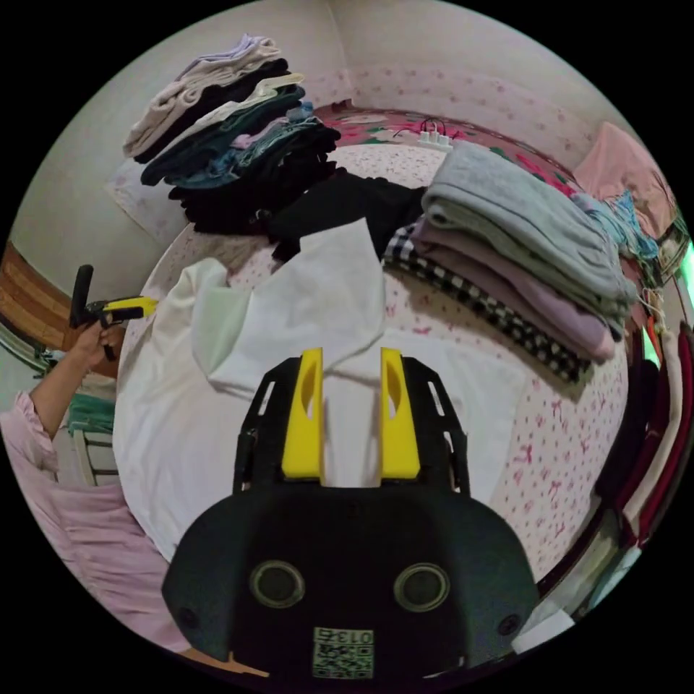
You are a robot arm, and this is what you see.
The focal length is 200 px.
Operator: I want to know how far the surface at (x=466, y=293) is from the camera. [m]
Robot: Around 0.281m.
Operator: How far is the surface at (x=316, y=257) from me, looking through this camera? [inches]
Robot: Around 11.7in.
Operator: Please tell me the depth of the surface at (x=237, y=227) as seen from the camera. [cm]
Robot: Around 43.7cm.
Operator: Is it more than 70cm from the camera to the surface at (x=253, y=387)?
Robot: No.
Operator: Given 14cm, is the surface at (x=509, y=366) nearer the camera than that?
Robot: No.
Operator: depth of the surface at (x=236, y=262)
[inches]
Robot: Around 16.9in.
